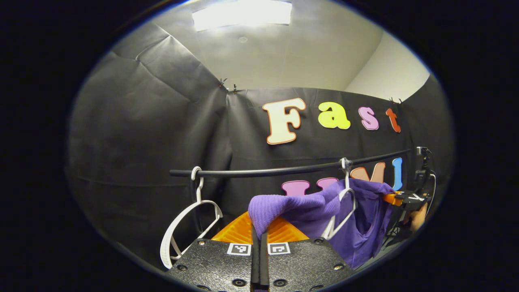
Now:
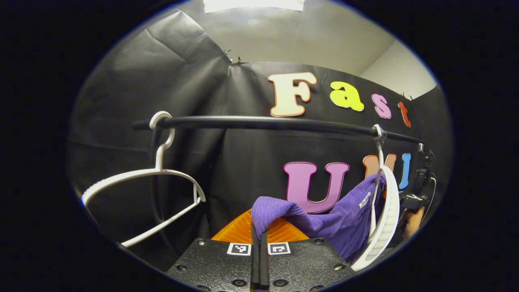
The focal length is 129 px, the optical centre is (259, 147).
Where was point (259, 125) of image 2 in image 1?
[260, 175]
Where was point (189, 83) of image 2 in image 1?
[196, 123]
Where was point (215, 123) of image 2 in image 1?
[234, 175]
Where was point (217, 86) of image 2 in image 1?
[219, 120]
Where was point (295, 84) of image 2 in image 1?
[286, 112]
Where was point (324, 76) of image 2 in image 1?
[312, 98]
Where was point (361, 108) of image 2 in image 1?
[347, 126]
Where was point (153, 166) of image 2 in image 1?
[195, 201]
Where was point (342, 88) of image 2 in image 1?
[329, 109]
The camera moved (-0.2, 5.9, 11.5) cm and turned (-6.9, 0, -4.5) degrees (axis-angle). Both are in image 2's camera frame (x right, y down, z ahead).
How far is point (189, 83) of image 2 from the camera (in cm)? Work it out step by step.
Match in image 1: (196, 123)
Lens distortion: too large to triangulate
Depth by eye: about 34.8 cm
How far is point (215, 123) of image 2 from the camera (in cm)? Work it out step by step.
Match in image 1: (234, 175)
Lens distortion: too large to triangulate
Depth by eye: about 13.6 cm
